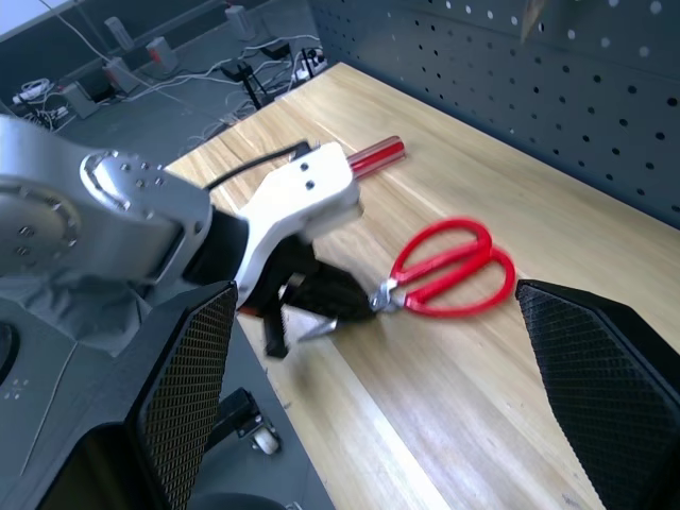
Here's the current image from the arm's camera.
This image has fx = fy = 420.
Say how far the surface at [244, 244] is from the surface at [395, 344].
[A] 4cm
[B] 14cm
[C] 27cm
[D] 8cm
[B]
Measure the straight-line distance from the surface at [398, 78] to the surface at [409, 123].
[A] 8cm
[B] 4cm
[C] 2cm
[A]
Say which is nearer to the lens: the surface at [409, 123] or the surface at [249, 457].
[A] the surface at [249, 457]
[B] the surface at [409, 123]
[B]
